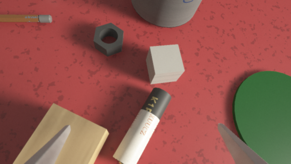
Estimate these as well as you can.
Operator: Determine how far the end effector tips are from the coaster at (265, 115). In cm, please.
Robot: 13.5 centimetres.
Operator: In this wrist-cam shot, is the nut right of the fingers? True or false?
Robot: False.
Operator: How far past the fingertips, in the pointing direction, is the battery? In cm, please.
Robot: 3.3 centimetres.
Operator: In the tool frame, what is the left/right and up/down move toward the battery? In cm, please.
Robot: 0.1 centimetres to the left / 2.3 centimetres down.
Operator: In the direction the gripper is pointing, how far off is the nut? In cm, please.
Robot: 9.8 centimetres.
Operator: Which one, up or down in the camera frame, makes the tool point straight at the nut?
Robot: Up.
